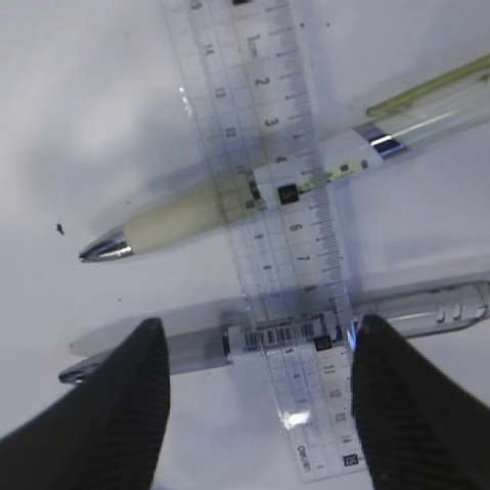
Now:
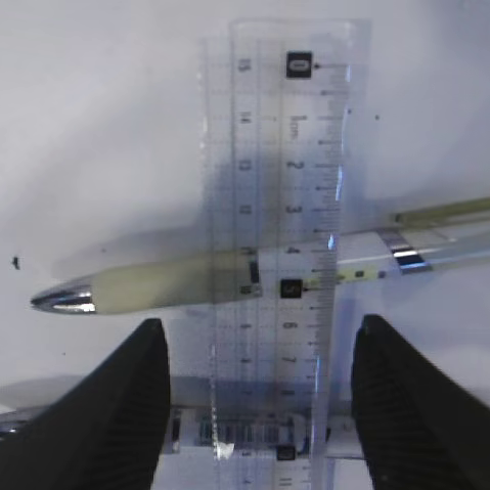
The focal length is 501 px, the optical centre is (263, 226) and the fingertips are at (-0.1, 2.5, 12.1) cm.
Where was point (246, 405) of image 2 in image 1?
[277, 306]
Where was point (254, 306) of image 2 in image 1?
[261, 217]
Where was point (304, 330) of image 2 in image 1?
[309, 229]
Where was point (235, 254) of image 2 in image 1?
[233, 174]
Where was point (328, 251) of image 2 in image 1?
[311, 152]
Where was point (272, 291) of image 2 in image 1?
[273, 200]
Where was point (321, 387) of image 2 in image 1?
[338, 277]
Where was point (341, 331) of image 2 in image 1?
[343, 224]
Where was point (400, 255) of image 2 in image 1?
[377, 142]
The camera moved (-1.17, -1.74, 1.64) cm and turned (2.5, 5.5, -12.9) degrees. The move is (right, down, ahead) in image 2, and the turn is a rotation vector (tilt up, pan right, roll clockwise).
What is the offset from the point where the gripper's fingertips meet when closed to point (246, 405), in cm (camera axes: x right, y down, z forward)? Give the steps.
Same point in image 1: (277, 306)
Lens distortion: small
Without the rotation = (277, 306) rotated by (-2.5, -5.5, 12.9) degrees = (208, 324)
Shift in y = 324 - 405 = -81 px
Pixels from centre = 324 - 226 = 98 px
Depth = (focal length * move down - pixels from centre * move ahead) / shift = (501 * (-1.74) - 98 * 1.64) / (-81) = (-871.74 - 160.72) / (-81) = -1032.46 / (-81) = 12.7 cm
Right of the camera = (x - centre x) * depth / focal length = (246 - 263) * 12.7 / 501 = -0.4 cm
Down from the camera = (y - centre y) * depth / focal length = (405 - 226) * 12.7 / 501 = 4.5 cm
From the fingertips = (right, down, depth) - fingertips = (-0.4, 4.5, 12.7) - (-0.1, 2.5, 12.1) = (-0.3, 2.0, 0.6) cm
Is that point where the fingertips would close? no
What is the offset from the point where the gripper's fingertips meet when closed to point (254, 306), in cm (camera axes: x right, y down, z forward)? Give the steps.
Same point in image 1: (261, 217)
Lens distortion: small
Without the rotation = (261, 217) rotated by (-2.5, -5.5, 12.9) degrees = (213, 233)
Shift in y = 233 - 306 = -73 px
Pixels from centre = 233 - 226 = 7 px
Depth = (focal length * move down - pixels from centre * move ahead) / shift = (501 * (-1.74) - 7 * 1.64) / (-73) = (-871.74 - 11.48) / (-73) = -883.22 / (-73) = 12.1 cm
Right of the camera = (x - centre x) * depth / focal length = (254 - 263) * 12.1 / 501 = -0.2 cm
Down from the camera = (y - centre y) * depth / focal length = (306 - 226) * 12.1 / 501 = 1.9 cm
From the fingertips = (right, down, depth) - fingertips = (-0.2, 1.9, 12.1) - (-0.1, 2.5, 12.1) = (-0.1, -0.6, 0.0) cm
Is that point where the fingertips would close? yes
